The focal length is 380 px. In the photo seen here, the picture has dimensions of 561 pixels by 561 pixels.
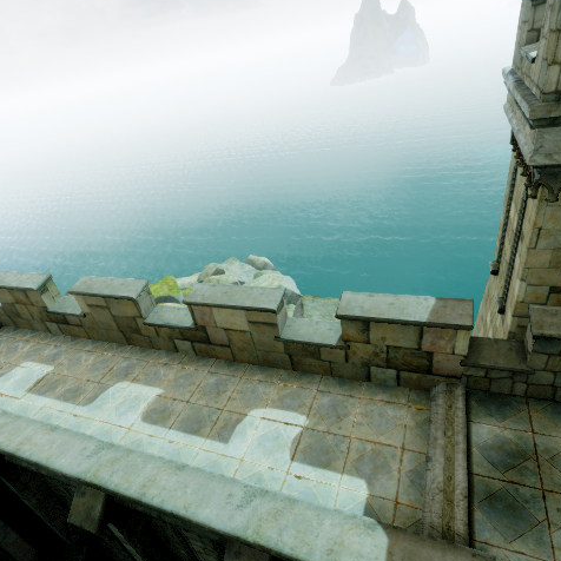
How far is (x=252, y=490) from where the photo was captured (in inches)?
225

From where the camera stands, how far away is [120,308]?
9.67 meters

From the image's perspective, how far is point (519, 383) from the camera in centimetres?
675

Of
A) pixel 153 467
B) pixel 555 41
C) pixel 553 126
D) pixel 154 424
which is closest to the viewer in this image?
pixel 555 41

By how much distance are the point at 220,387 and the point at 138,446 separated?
211 centimetres

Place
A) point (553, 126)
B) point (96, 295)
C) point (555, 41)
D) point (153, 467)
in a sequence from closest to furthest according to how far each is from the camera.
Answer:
1. point (555, 41)
2. point (553, 126)
3. point (153, 467)
4. point (96, 295)

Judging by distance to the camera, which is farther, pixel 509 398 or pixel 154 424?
pixel 154 424

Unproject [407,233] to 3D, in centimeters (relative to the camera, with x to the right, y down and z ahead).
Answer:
(2062, -743, 6339)

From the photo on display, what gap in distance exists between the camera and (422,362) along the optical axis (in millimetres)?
7257

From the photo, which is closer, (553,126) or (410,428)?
(553,126)

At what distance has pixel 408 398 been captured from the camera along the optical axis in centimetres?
751

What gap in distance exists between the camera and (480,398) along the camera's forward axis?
6.98 m

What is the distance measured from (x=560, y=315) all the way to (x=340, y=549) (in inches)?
196

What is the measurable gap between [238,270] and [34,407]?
75.7 feet

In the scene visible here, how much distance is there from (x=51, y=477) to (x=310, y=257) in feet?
167

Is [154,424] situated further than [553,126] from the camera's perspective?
Yes

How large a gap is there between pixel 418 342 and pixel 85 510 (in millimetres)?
6775

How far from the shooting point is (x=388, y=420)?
23.4 ft

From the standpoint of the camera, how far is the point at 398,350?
23.9ft

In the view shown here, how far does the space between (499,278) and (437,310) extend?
3551 millimetres

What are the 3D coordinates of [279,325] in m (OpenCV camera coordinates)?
(-0.03, 1.00, 8.16)

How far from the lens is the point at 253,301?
26.5 ft

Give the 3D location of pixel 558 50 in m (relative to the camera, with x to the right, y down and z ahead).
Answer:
(3.49, -2.88, 5.11)
